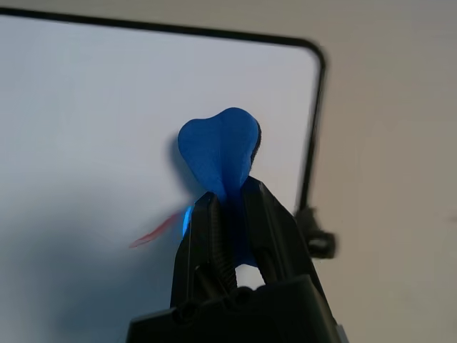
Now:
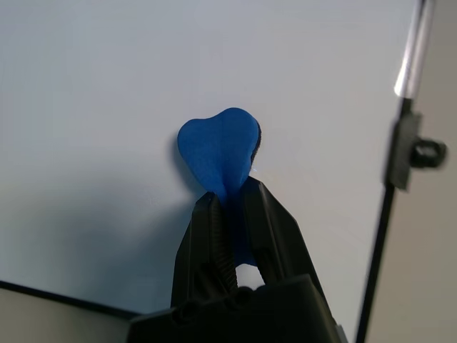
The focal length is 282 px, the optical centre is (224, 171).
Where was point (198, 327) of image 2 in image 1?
on the gripper
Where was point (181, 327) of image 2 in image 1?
on the gripper
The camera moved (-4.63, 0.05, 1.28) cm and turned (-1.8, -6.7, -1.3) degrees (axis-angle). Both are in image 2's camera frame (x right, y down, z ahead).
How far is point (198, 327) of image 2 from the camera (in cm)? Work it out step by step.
Match in image 1: it moves with the camera, so can't triangulate
Depth ≈ 6.1 cm
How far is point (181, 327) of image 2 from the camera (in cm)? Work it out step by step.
Match in image 1: it moves with the camera, so can't triangulate
Depth ≈ 6.2 cm
